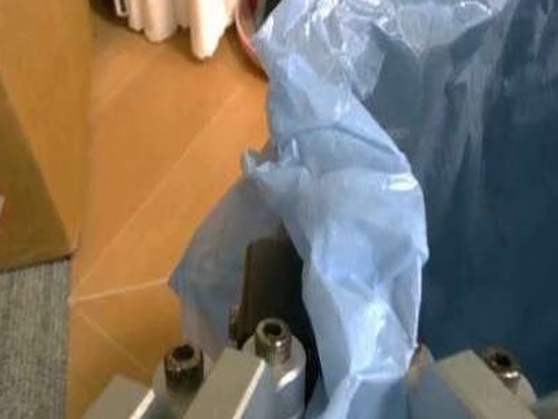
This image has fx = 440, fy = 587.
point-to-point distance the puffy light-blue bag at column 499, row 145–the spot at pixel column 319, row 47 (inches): 4.2
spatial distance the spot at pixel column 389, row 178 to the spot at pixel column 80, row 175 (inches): 19.0
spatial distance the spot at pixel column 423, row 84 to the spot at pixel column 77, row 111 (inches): 18.7
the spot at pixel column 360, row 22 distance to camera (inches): 4.4
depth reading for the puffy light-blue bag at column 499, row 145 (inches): 6.9
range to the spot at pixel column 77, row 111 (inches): 20.4
